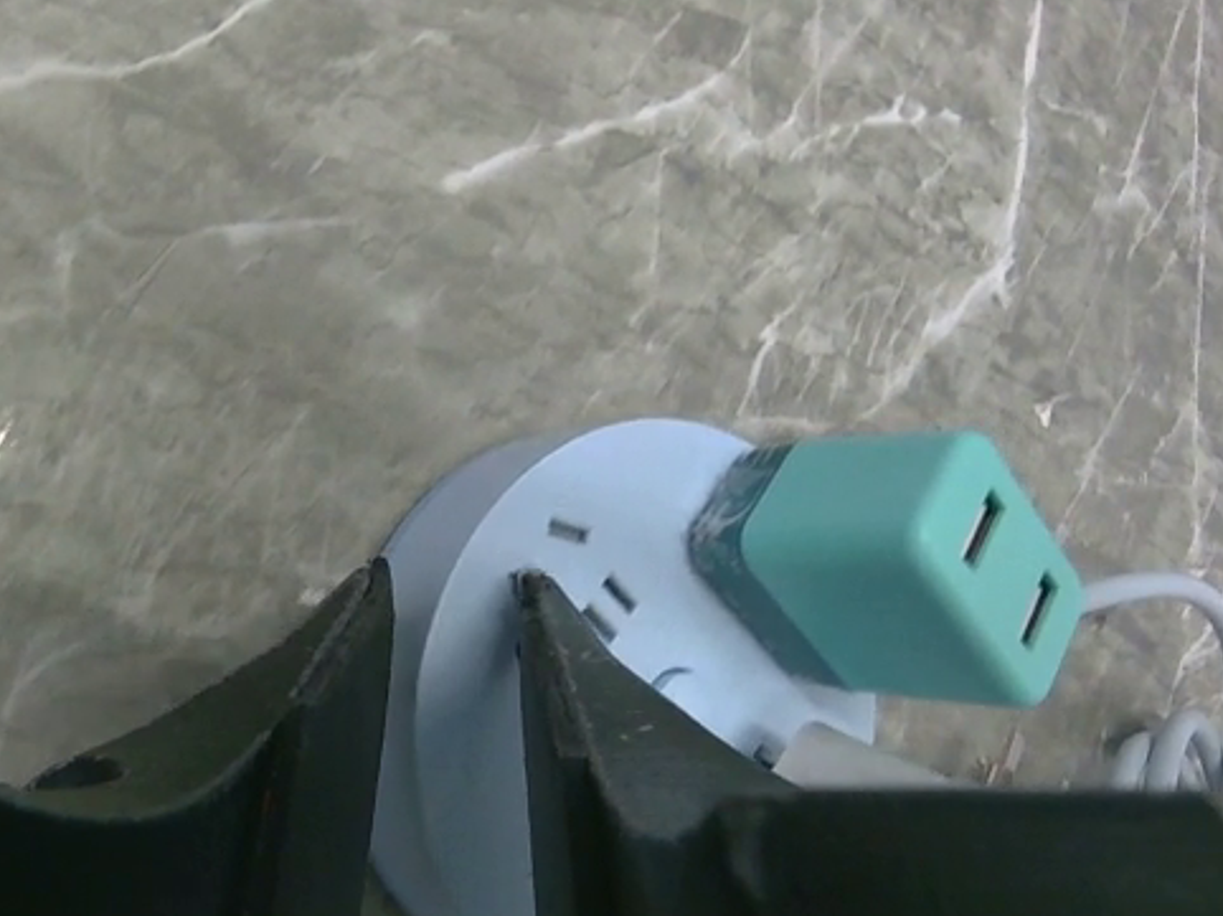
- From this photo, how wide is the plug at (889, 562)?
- 5.7 cm
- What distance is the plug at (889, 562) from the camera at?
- 13.7 cm
